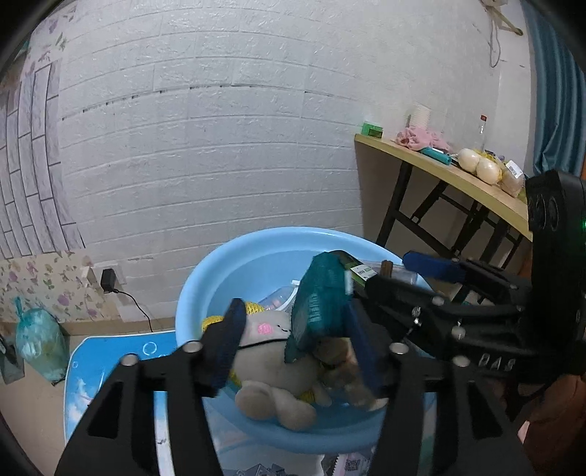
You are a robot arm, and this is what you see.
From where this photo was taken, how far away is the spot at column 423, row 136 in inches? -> 21.1
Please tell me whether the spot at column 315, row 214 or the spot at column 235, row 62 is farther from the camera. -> spot at column 315, row 214
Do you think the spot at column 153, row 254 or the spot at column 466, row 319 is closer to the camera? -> spot at column 466, row 319
